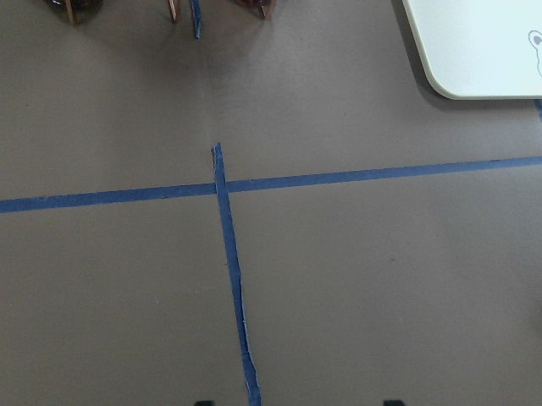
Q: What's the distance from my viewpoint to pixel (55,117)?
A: around 31 cm
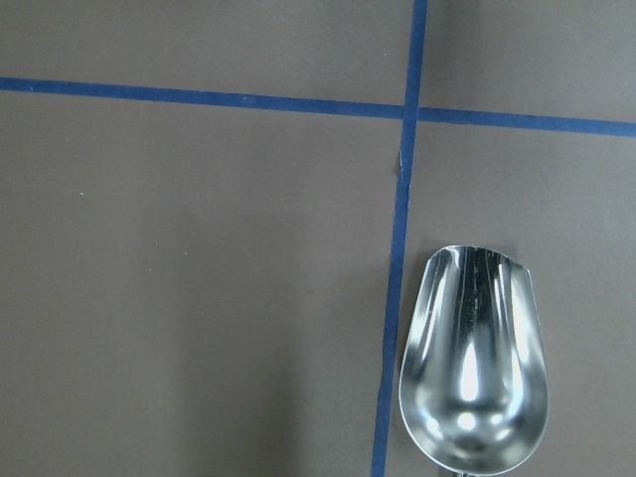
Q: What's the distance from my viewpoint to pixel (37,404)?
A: around 35 cm
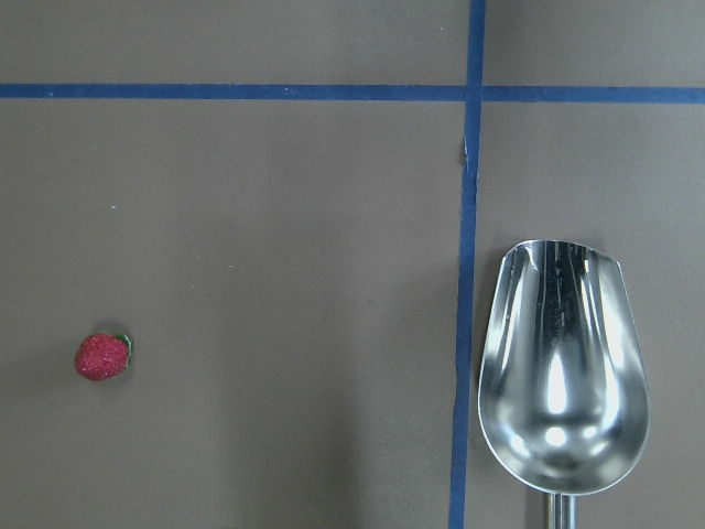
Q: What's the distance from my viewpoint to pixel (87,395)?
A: around 36 cm
